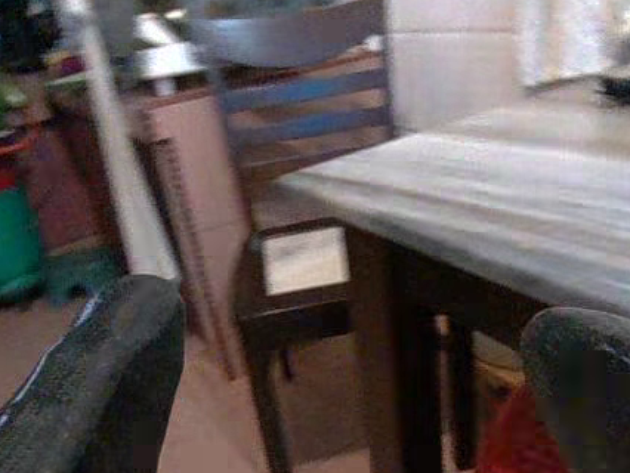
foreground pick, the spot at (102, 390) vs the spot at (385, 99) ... the spot at (102, 390)
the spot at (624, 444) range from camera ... 7.4 centimetres
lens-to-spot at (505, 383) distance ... 109.1 centimetres
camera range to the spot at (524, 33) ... 102.3 centimetres
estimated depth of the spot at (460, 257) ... 39.2 centimetres
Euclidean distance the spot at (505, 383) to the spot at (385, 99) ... 59.5 centimetres
